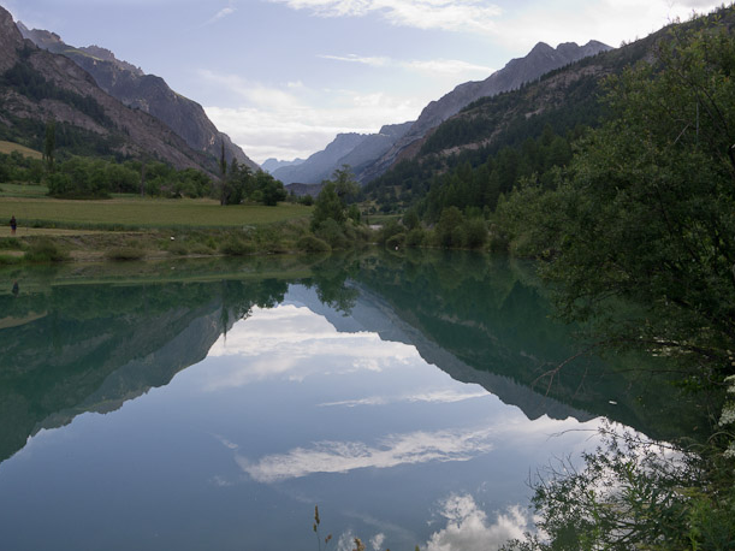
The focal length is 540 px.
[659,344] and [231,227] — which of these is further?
[231,227]

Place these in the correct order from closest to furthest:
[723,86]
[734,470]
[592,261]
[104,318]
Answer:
[734,470] < [723,86] < [592,261] < [104,318]

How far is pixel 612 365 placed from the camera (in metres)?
18.1

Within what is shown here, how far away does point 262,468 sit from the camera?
9.71 metres

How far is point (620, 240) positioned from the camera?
10.5 m

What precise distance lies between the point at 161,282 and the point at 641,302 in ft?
118

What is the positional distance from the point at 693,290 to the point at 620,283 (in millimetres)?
1488

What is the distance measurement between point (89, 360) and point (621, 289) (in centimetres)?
1736

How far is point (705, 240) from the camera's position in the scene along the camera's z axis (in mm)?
10986

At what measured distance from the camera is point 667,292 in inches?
417

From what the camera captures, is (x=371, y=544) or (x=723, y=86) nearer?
(x=371, y=544)

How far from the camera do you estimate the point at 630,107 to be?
11441mm

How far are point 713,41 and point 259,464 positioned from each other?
12151 mm

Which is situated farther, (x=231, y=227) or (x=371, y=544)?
(x=231, y=227)

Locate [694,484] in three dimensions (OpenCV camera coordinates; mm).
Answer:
(4908, 3131, 8051)

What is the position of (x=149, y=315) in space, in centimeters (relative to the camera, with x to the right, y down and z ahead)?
(-1113, 206, 2782)

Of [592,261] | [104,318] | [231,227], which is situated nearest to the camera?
[592,261]

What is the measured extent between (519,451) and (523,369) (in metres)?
7.79

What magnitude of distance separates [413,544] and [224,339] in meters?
16.9

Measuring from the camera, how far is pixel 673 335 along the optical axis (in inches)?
413

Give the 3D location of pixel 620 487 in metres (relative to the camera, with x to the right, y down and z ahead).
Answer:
(3.94, 3.31, 8.38)

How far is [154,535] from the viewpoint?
736 centimetres

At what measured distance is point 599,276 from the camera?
454 inches
